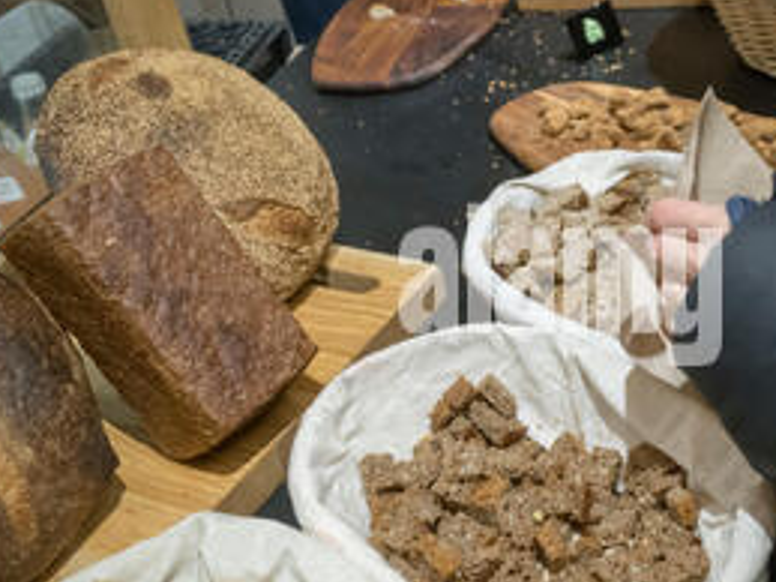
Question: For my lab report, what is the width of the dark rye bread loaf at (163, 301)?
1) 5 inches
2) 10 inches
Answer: 1)

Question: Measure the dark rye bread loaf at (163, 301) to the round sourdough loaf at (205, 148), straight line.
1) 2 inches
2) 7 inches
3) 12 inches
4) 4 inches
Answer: 2)

